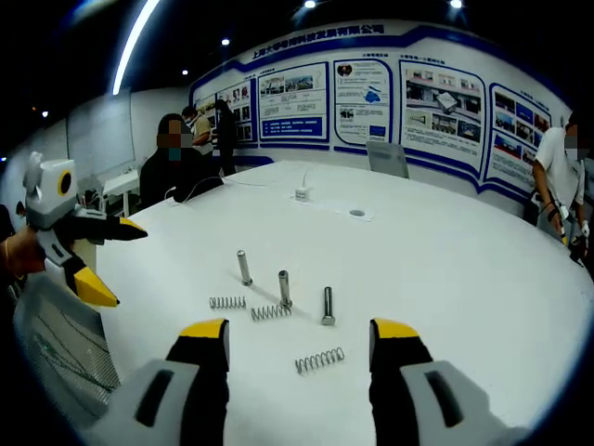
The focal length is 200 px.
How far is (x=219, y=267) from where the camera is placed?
0.321 metres

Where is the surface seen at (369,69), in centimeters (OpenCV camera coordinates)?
(75.3, -174.3, 148.2)

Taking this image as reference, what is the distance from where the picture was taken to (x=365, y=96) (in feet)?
5.545

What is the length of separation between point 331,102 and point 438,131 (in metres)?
1.261

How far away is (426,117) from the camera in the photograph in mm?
1429

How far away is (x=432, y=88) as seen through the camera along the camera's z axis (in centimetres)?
121.8

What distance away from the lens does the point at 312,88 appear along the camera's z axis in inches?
77.60

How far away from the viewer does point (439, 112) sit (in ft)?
4.316

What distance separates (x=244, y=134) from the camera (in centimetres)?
296.1

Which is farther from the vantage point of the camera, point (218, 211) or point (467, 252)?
point (218, 211)

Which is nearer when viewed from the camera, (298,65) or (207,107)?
(298,65)

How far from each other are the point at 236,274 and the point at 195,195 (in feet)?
1.727

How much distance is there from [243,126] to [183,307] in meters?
3.342

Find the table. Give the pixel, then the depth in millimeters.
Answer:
(445,261), 313 millimeters

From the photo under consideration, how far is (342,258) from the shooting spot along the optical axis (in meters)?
0.342

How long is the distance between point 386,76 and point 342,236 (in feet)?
6.868

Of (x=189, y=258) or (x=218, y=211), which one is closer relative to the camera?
(x=189, y=258)

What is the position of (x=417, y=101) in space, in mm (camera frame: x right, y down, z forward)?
(1185, -1300, 1398)
